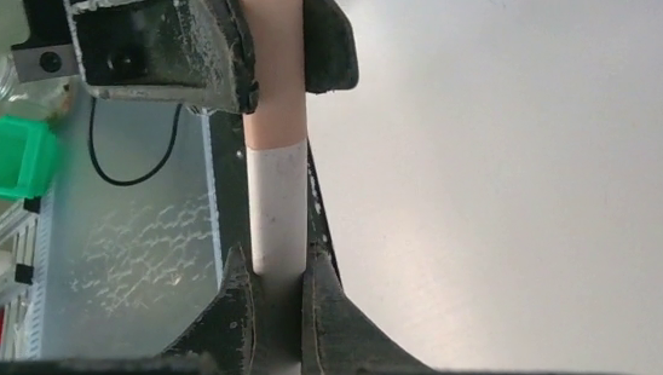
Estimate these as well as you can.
Q1. Which sits in front relative to the camera, the spot at pixel (471, 3) or the spot at pixel (92, 215)?
(A) the spot at pixel (92, 215)
(B) the spot at pixel (471, 3)
A1. B

Q2. Can you tell how far the spot at pixel (278, 206) is from the camera?
(A) 0.19 metres
(B) 0.06 metres
(C) 0.11 metres
A2. C

Q3. What distance separates the spot at pixel (548, 168) from the camera?
(A) 0.74 metres
(B) 0.35 metres
A3. B

